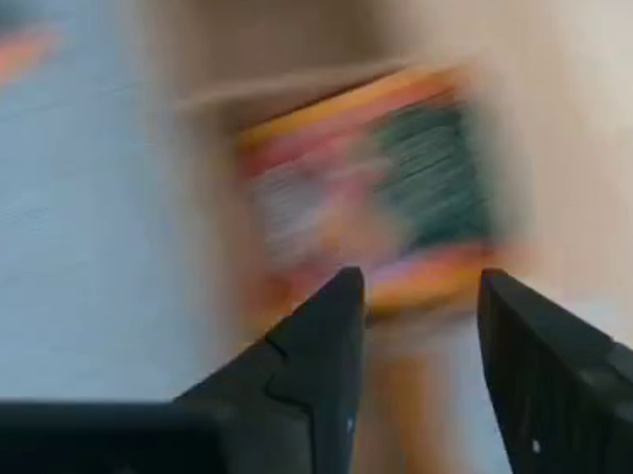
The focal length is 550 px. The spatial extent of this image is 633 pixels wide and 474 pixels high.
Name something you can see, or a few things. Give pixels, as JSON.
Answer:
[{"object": "orange-and-green sachet", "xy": [377, 189]}]

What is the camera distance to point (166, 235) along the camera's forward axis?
19.2 cm

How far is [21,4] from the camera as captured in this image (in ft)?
0.625

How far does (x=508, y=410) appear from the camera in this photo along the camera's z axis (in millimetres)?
91

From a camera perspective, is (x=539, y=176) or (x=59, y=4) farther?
(x=539, y=176)

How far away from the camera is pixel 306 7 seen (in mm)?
203

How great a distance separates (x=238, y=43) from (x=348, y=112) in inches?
1.96

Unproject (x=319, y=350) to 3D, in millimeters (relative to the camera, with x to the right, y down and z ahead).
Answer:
(1, 15, 74)

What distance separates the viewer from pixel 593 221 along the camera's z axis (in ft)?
0.730

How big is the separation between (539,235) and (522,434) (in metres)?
0.147

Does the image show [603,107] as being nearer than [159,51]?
No

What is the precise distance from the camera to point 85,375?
0.596 ft

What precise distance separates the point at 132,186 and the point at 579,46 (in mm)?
196

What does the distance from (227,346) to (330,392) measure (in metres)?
0.126

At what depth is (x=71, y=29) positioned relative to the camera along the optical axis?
194 millimetres

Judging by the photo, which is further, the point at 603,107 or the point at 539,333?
the point at 603,107

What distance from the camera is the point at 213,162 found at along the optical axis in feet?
0.642

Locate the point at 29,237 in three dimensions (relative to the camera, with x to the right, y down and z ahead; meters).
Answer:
(-0.090, 0.000, 0.184)
